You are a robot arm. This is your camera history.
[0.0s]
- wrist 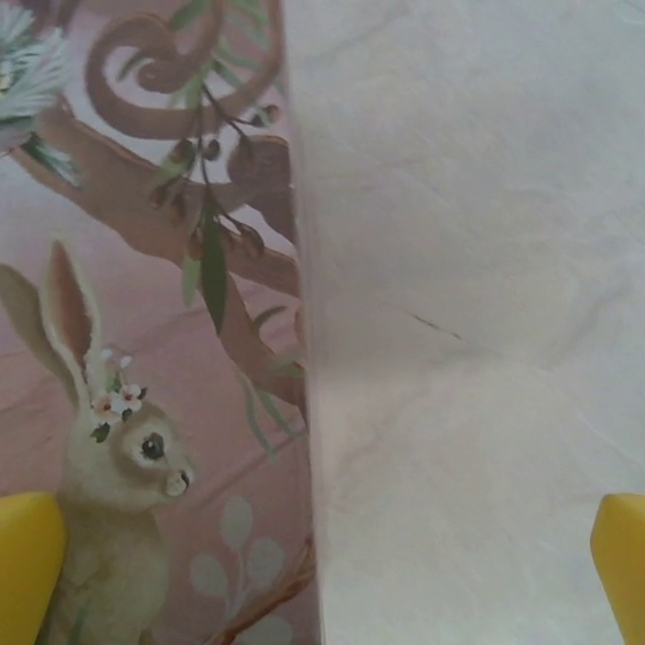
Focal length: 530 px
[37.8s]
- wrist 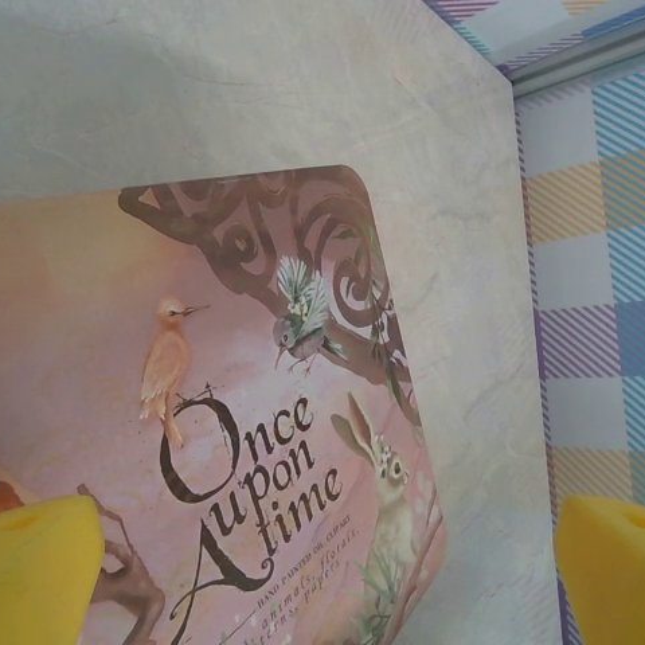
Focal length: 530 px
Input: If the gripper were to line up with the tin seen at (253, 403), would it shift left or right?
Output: left
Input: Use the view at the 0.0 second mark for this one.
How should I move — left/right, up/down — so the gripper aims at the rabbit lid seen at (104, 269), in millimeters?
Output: 40 left / 40 up
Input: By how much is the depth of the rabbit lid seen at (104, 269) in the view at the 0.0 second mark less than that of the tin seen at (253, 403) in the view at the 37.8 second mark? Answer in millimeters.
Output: 61
